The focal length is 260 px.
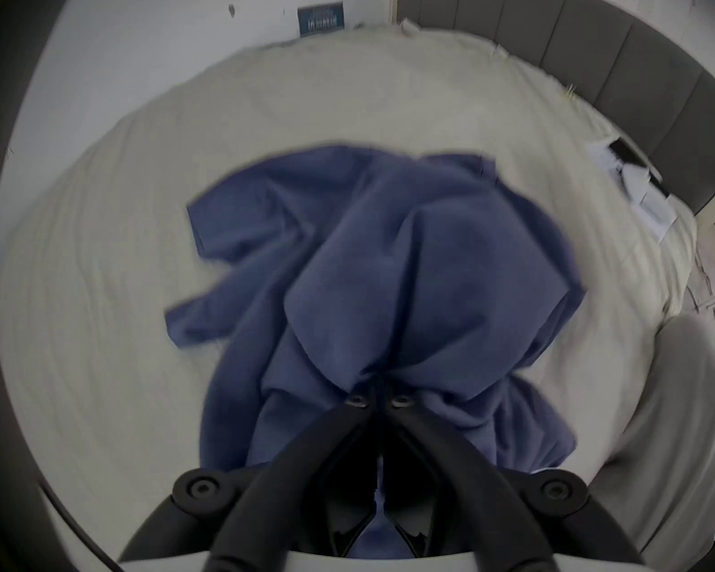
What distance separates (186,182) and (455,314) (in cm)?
31.8

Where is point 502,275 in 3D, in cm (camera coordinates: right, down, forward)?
(7.6, -0.5, 12.1)

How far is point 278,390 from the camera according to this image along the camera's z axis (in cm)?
13.5

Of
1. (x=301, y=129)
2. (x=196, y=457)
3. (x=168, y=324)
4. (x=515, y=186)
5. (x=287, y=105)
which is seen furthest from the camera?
(x=287, y=105)

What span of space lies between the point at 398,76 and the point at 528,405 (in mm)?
479

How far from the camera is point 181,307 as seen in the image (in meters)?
0.184

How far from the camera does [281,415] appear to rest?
0.130 m

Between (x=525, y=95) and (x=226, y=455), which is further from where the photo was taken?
(x=525, y=95)

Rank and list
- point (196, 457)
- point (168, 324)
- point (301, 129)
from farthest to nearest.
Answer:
point (301, 129) → point (168, 324) → point (196, 457)

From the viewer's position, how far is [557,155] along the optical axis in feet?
0.814

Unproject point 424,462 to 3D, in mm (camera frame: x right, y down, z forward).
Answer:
(18, 53, 63)

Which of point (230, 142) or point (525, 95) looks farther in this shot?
point (525, 95)

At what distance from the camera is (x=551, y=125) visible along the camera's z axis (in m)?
0.274

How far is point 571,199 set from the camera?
0.722 ft

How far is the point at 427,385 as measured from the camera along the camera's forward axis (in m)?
0.114

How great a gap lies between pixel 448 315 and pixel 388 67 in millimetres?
468

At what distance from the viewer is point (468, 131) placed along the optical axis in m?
0.264

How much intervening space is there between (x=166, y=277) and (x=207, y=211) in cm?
7.4

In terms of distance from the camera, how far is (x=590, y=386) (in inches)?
5.85

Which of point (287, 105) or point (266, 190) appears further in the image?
point (287, 105)

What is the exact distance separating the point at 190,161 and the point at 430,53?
52.0 centimetres

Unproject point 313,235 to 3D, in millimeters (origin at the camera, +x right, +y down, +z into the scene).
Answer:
(-33, -37, 184)
